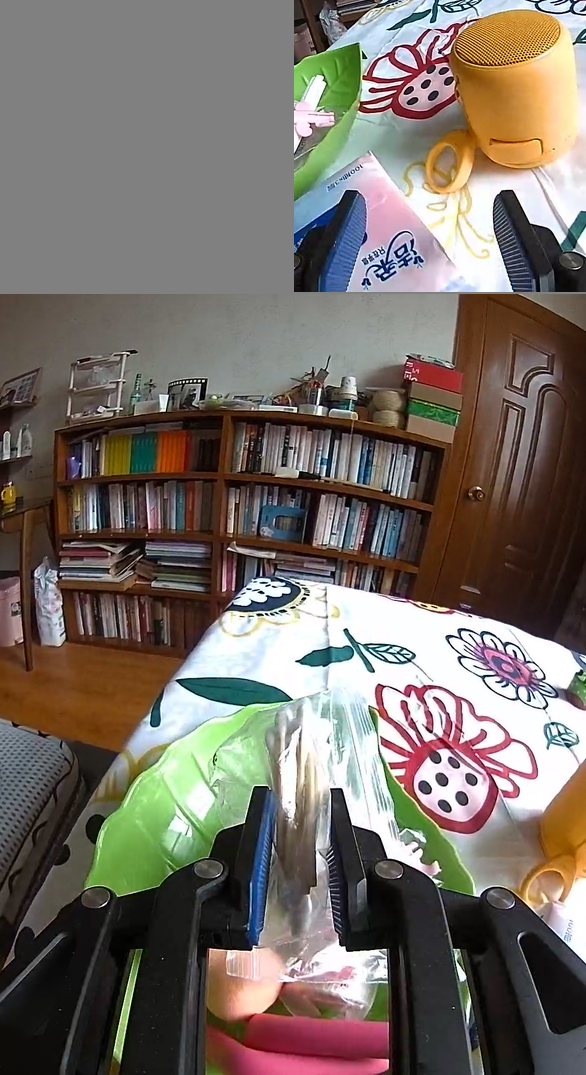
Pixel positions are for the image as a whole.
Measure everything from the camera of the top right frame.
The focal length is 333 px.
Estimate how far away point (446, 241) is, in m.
0.183
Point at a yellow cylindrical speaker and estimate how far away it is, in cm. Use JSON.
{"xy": [515, 87], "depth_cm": 15.8}
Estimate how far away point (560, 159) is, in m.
0.199
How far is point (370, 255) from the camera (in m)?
0.137
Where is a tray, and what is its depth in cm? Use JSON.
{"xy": [332, 72], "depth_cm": 35.0}
